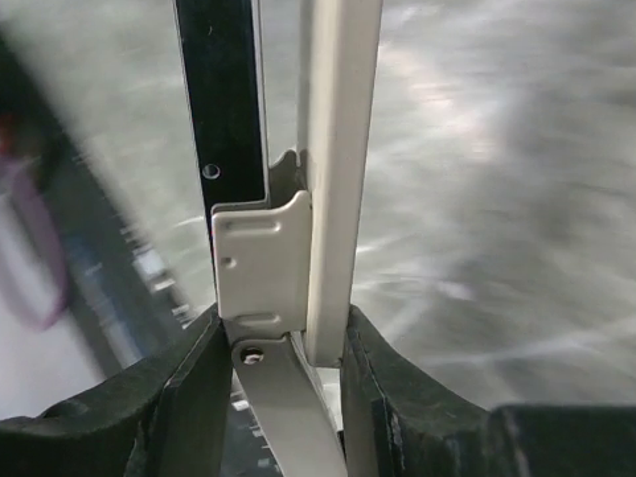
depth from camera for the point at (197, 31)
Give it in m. The z-distance from the camera to the point at (197, 31) is 0.093 m.
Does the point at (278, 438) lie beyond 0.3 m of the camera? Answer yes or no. no
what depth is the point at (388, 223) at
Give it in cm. The z-distance from the camera to the point at (388, 223) is 19.8 cm.
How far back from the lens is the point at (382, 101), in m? The camera sees the point at (382, 101) at a depth of 0.191 m.
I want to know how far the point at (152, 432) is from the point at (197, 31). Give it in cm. As the crow flies, the point at (152, 432) to the point at (197, 31) is 6.8 cm.
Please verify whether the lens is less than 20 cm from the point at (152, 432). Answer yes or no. yes
